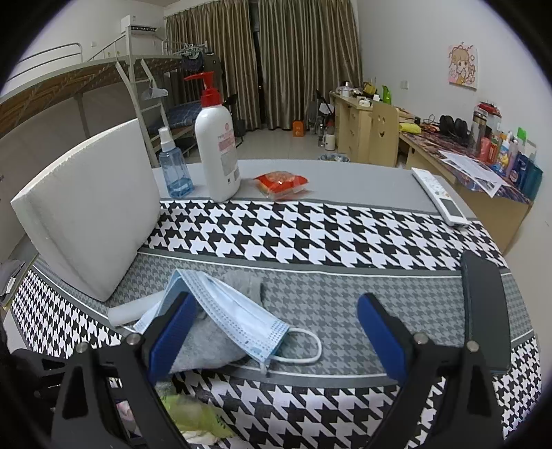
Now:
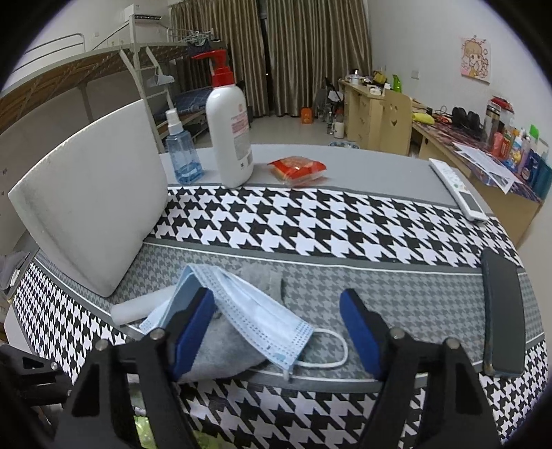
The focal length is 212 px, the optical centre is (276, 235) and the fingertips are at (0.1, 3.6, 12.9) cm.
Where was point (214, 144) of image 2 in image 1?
[203, 161]
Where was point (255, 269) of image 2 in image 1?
[238, 275]
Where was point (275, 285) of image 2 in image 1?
[254, 289]
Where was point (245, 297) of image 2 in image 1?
[228, 299]
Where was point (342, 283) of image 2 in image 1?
[318, 287]
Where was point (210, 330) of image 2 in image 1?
[197, 330]
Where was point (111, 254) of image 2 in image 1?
[108, 262]
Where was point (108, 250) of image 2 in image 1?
[105, 257]
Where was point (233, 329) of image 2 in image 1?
[217, 328]
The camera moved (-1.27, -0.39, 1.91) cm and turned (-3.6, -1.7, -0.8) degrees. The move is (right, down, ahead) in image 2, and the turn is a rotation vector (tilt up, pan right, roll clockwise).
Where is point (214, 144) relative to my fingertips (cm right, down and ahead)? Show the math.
In image 1: (203, 161)
Lens distortion: too large to triangulate
Depth ≈ 24.6 cm
Right of the camera ≈ -8.0 cm
Down from the camera ≈ -11.6 cm
From the fingertips = (right, down, depth) − fingertips = (-8.0, -11.6, 24.6) − (0.1, 3.6, 12.9) = (-8.1, -15.2, 11.7) cm
If I closed now, would that point be between the fingertips? no
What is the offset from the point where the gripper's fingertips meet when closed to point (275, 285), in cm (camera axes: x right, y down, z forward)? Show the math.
In image 1: (254, 289)
Lens distortion: small
Without the rotation = (254, 289) rotated by (3.6, 1.7, 0.8) degrees = (260, 275)
Shift in x = 260 − 275 = -15 px
Pixels from centre = 260 − 276 = -16 px
Depth = (focal length × move right − pixels from centre × move ahead) / shift = (212 × (-1.27) − (-16) × 1.91) / (-15) = (-269.24 − (-30.56)) / (-15) = -238.68 / (-15) = 15.9 cm
Right of the camera = (x − centre x) × depth / focal length = (275 − 276) × 15.9 / 212 = -0.1 cm
Down from the camera = (y − centre y) × depth / focal length = (285 − 235) × 15.9 / 212 = 3.8 cm
From the fingertips = (right, down, depth) − fingertips = (-0.1, 3.8, 15.9) − (0.1, 3.6, 12.9) = (-0.2, 0.2, 3.0) cm
If I closed now, would that point be between the fingertips? no
